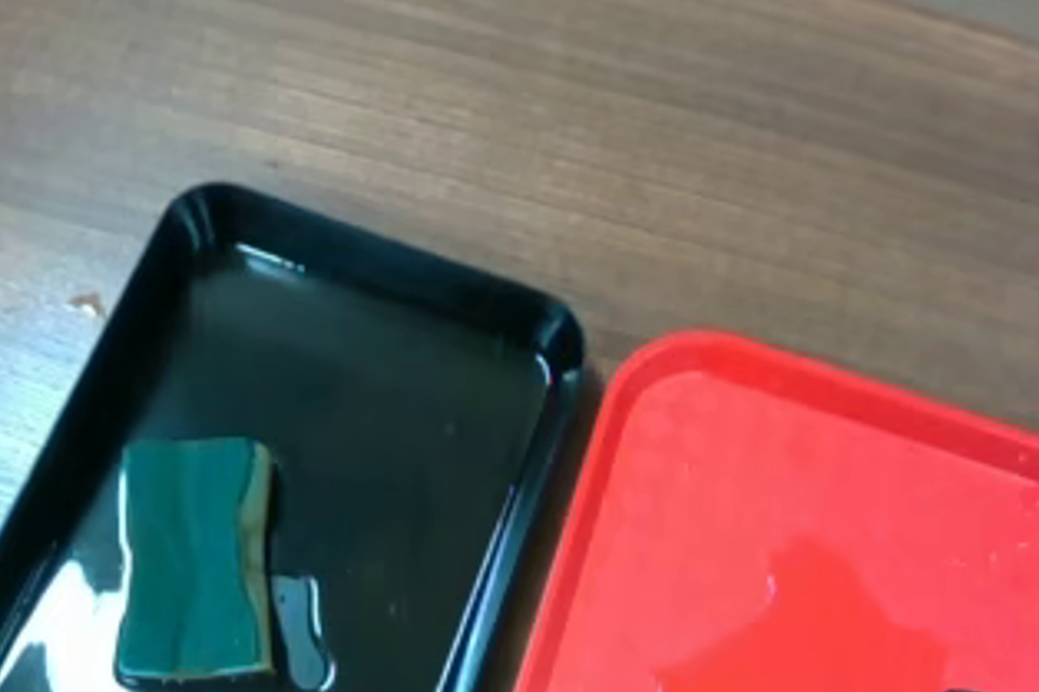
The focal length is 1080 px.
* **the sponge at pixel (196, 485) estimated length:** 9.1 centimeters
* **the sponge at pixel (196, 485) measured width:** 5.1 centimeters
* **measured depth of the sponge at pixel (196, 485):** 42.5 centimeters
